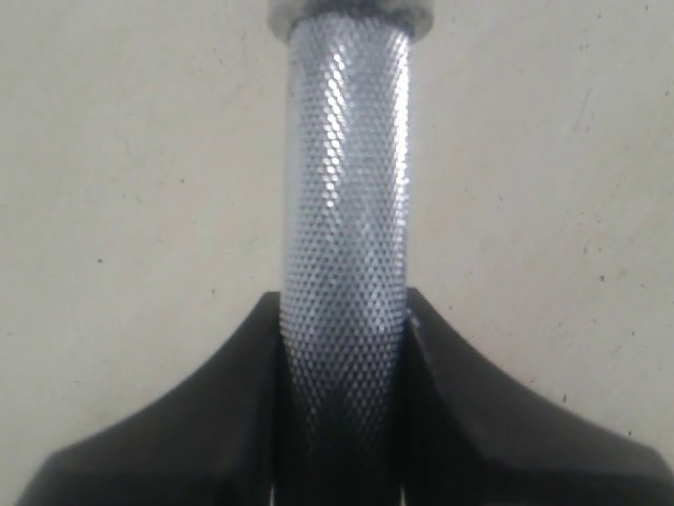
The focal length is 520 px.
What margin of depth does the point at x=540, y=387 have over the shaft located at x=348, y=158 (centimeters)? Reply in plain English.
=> It's 10.8 cm deeper.
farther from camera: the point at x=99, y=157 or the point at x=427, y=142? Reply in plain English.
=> Farther: the point at x=99, y=157
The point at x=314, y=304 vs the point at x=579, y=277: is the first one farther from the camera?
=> no
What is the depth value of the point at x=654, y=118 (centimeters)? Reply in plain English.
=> The point at x=654, y=118 sits about 21.6 cm away.
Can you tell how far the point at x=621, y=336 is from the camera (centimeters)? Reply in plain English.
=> Its depth is about 20.6 cm.
